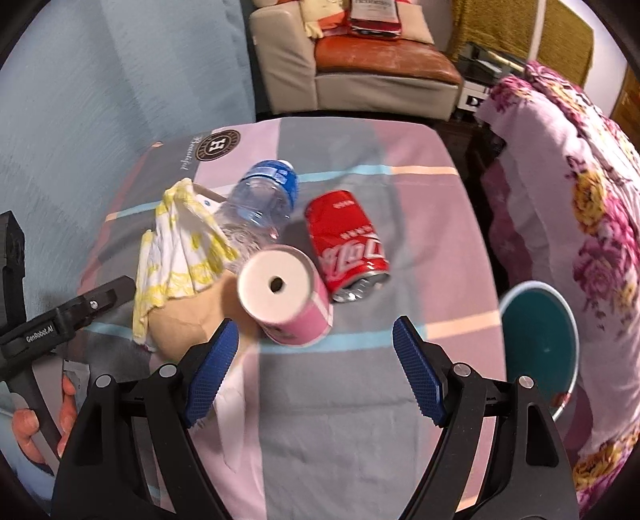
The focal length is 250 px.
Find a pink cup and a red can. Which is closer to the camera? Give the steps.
Pink cup: at (286, 294), depth ≈ 15.5 cm
Red can: at (346, 240), depth ≈ 20.7 cm
Comparison: 15.5 < 20.7
Closer to the camera: pink cup
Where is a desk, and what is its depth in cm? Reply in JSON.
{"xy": [340, 420], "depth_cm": 18.2}
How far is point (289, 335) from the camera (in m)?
0.177
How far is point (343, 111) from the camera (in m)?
1.018
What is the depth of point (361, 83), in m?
0.839
